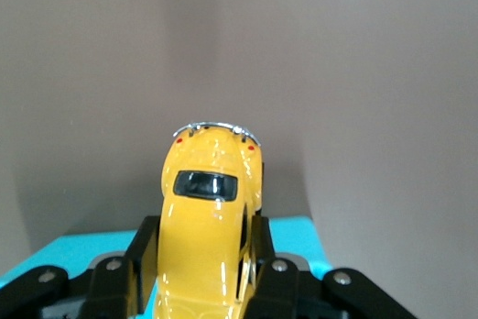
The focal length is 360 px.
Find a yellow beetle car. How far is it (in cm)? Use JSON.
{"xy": [213, 166], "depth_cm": 14.7}
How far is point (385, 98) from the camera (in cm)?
34.1
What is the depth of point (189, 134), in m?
0.164
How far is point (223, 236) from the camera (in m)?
0.141
